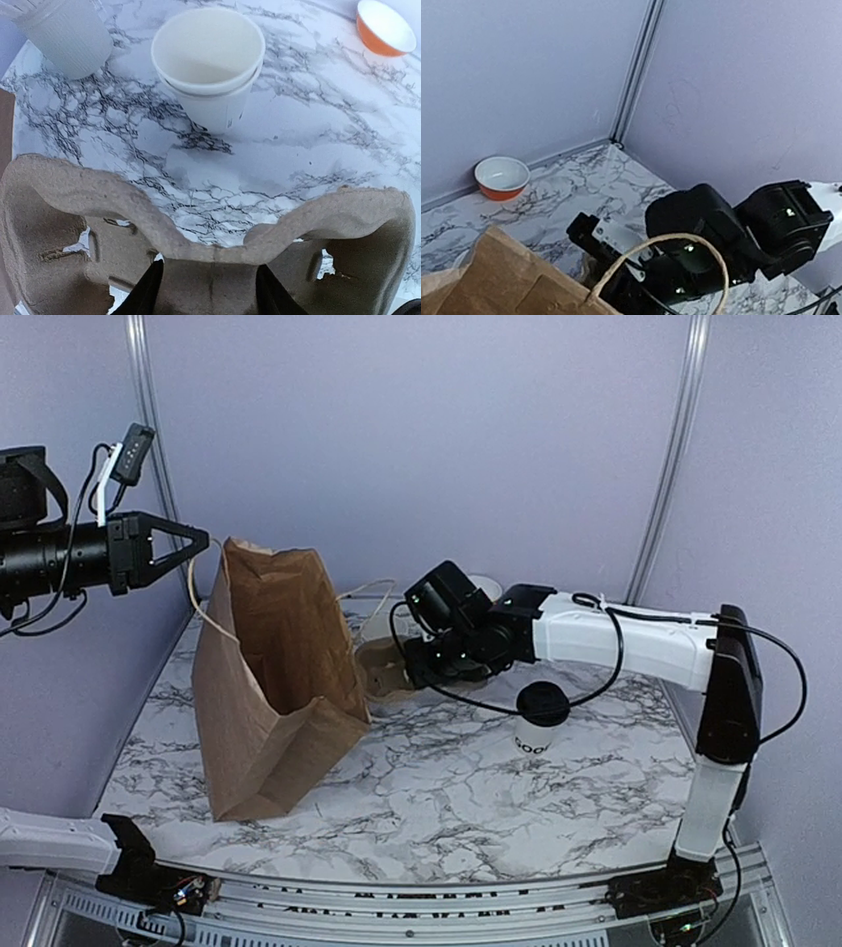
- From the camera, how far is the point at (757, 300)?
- 0.746 m
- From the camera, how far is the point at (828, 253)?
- 0.835 m
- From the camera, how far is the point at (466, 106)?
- 0.713 m
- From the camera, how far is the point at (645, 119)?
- 1.103 m
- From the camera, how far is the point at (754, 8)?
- 0.816 m
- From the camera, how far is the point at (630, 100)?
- 1.103 m
